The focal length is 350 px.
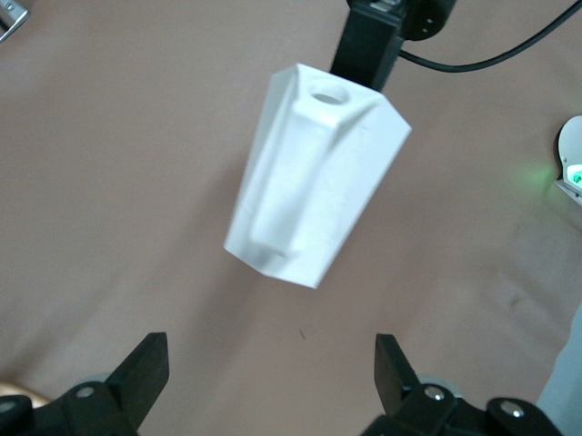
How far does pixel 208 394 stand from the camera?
577 mm

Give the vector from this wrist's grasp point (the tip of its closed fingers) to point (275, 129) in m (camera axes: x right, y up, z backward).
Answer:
(0.000, 0.116, -0.039)

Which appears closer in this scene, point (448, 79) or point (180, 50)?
point (180, 50)

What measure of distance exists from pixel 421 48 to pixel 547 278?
1.814 feet

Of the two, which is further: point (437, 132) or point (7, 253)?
point (437, 132)

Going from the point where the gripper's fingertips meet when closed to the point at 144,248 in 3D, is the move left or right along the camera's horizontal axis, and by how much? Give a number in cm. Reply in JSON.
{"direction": "left", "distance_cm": 22.9}

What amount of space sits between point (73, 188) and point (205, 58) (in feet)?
0.987

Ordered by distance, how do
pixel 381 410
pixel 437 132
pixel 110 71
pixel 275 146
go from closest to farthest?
pixel 275 146 < pixel 110 71 < pixel 381 410 < pixel 437 132

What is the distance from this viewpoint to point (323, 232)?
0.692 feet

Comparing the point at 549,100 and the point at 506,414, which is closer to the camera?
the point at 506,414

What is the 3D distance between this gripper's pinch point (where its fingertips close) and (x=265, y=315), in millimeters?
451

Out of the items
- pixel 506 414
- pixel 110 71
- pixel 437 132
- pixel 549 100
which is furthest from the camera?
pixel 549 100

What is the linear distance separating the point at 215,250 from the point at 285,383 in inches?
10.26

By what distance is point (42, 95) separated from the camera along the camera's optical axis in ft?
1.750

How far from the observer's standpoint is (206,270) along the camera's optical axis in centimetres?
58.3

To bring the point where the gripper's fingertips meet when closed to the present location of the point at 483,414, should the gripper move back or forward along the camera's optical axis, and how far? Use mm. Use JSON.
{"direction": "back", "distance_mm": 62}

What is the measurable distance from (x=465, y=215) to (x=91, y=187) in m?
0.680

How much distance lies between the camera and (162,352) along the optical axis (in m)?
0.145

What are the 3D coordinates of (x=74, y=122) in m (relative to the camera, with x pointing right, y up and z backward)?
(-0.341, 0.155, -0.543)

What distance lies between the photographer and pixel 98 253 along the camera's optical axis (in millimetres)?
545

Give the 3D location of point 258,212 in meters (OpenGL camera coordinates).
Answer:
(-0.021, 0.006, -0.212)

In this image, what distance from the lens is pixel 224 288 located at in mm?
589

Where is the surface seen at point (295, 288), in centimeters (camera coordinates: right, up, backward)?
(0.2, -11.6, -61.7)

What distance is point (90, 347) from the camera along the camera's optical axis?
0.537 metres

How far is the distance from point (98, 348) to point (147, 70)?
0.449m

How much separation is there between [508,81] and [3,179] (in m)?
0.948

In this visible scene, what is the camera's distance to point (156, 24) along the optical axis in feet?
1.893
